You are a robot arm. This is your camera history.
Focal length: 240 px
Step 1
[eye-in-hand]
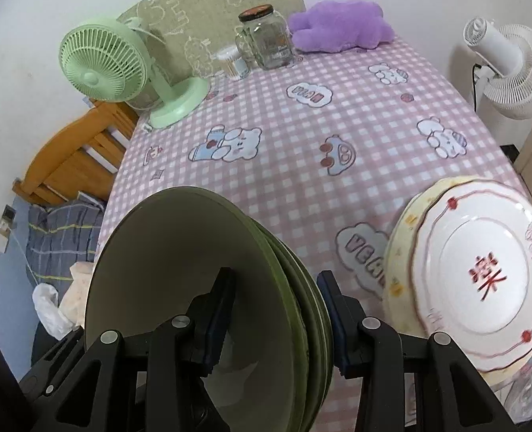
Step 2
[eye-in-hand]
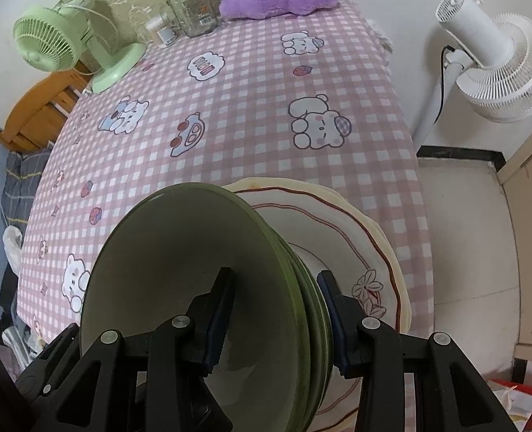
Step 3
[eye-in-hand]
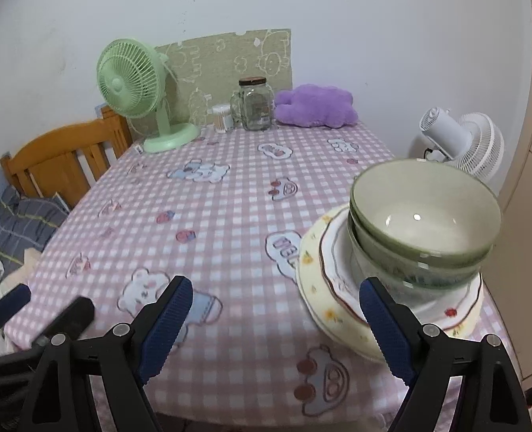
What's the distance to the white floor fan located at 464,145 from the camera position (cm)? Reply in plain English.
It's 49.5cm away.
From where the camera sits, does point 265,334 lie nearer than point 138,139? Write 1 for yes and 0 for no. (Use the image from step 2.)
1
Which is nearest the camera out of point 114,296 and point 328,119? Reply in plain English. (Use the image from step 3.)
I'd say point 114,296.
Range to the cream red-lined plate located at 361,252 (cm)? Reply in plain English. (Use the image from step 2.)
About 13.7cm.
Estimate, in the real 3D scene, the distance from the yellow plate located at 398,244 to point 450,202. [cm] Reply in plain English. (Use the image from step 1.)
That's roughly 6.5cm.
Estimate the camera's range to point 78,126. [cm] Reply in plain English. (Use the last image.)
64.4cm, roughly.
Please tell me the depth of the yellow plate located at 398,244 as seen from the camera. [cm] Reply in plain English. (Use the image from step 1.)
Somewhere near 18.5cm.
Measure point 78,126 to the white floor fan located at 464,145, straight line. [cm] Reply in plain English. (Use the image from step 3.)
About 124.5cm, straight-line.
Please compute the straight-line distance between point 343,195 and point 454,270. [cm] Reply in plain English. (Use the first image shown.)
Just about 14.9cm.
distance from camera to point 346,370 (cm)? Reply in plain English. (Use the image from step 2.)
Looks like 6.4cm.
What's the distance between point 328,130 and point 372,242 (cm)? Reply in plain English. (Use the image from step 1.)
Straight line: 17.5cm.
